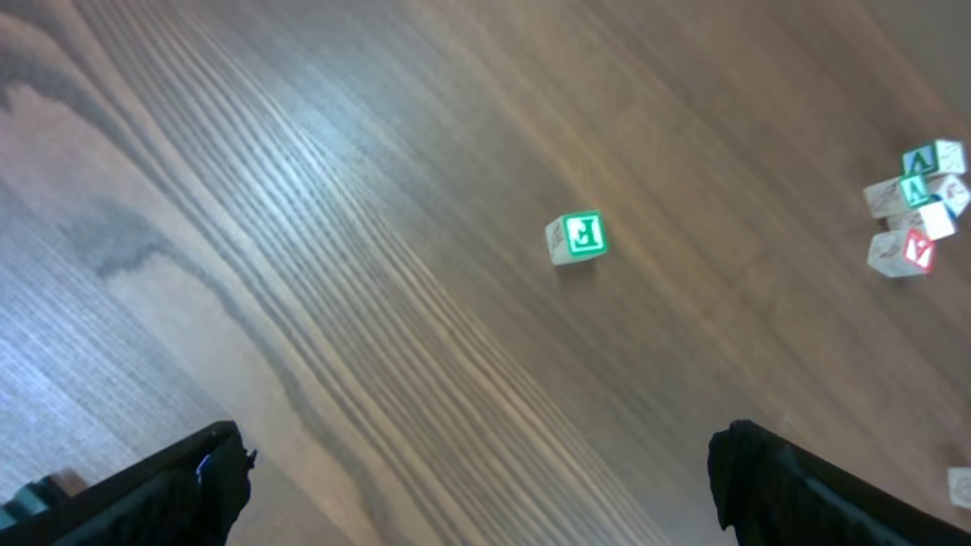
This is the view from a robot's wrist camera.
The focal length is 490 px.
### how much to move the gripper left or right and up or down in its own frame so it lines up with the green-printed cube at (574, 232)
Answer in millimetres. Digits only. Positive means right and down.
[59, 49]

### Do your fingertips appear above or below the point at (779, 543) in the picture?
above

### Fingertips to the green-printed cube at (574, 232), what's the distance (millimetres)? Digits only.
252

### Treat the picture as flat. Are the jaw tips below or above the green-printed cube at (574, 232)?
below

